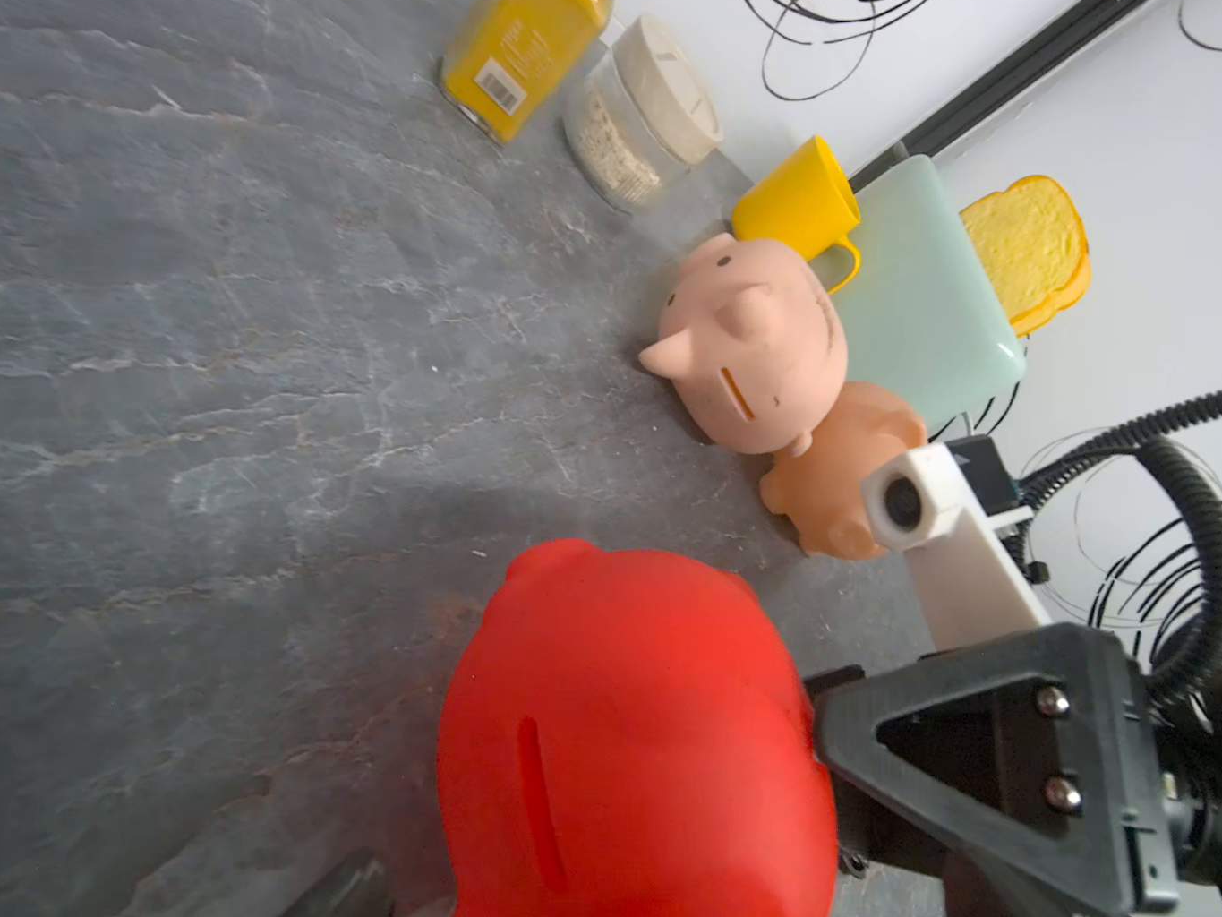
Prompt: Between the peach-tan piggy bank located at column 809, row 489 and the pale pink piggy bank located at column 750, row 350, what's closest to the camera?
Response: the pale pink piggy bank

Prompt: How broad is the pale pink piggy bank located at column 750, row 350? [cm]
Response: 10.6 centimeters

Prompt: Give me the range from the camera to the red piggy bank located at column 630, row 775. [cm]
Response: 12.1 centimeters

